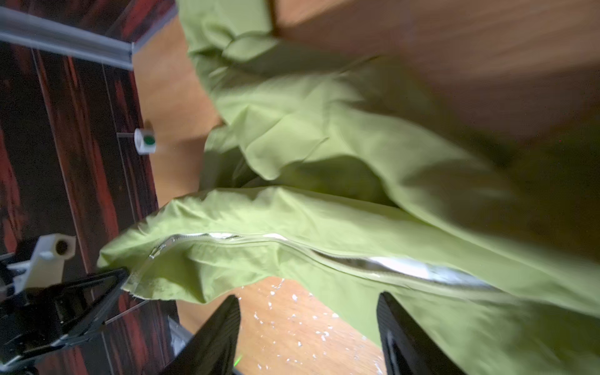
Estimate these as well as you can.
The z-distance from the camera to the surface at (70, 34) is 47.5 centimetres.
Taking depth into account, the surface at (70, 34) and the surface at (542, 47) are 80.9 centimetres apart.
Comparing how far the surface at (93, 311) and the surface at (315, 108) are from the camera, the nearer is the surface at (315, 108).
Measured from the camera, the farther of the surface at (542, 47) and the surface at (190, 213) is the surface at (190, 213).
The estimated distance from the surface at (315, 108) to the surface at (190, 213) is 20.6 centimetres.
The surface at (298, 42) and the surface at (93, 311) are 41.9 centimetres apart.
